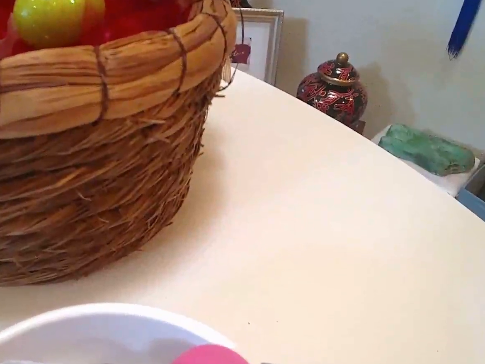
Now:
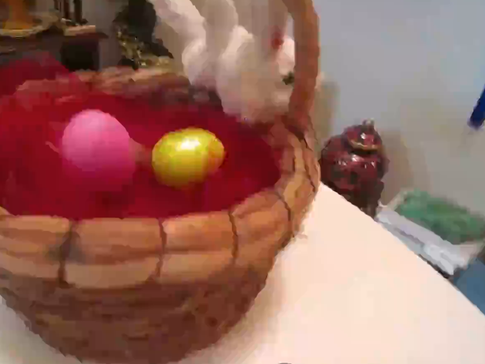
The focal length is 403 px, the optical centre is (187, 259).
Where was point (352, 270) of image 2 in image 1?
[307, 168]
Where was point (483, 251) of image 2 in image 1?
[472, 181]
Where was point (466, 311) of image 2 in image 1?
[445, 203]
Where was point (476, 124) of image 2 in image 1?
[455, 49]
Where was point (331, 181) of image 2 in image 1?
hidden
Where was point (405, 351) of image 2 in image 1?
[371, 248]
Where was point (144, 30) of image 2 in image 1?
out of view
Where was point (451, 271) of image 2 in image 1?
hidden
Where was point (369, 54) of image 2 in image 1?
out of view
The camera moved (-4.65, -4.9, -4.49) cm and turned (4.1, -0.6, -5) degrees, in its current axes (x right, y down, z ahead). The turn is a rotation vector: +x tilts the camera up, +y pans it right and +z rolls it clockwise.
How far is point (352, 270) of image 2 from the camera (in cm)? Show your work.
Same point in image 1: (307, 168)
Lens distortion: small
Without the rotation = (307, 168) rotated by (-4.1, 0.6, 5) degrees = (316, 208)
Parallax in y = 208 - 270 = -62 px
Pixels from centre = 208 - 259 = -51 px
Depth = (focal length * move down - pixels from centre * move ahead) / parallax = (403 * (-4.9) - (-51) * (-4.49)) / (-62) = (-1974.7 - 228.99) / (-62) = -2203.69 / (-62) = 35.5 cm
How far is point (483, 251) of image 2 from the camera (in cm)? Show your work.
Same point in image 1: (472, 181)
Lens distortion: too large to triangulate
Depth ≈ 114.6 cm
